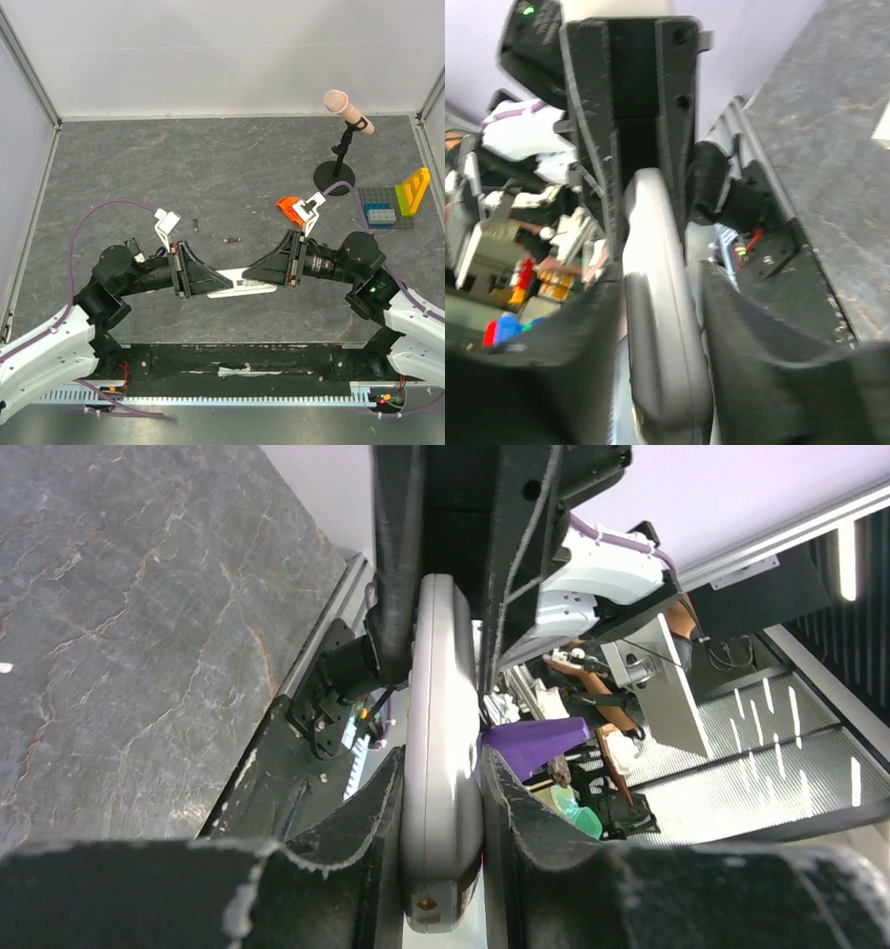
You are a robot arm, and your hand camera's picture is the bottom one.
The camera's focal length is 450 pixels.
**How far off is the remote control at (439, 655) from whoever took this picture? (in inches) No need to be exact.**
Around 6 in

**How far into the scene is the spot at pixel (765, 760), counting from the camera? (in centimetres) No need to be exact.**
Around 388 cm

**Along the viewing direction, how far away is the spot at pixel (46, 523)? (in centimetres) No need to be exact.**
Around 31 cm

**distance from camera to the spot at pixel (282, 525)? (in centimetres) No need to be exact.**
Around 57 cm

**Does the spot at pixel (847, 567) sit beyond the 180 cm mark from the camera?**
Yes

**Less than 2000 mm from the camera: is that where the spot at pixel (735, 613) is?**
Yes

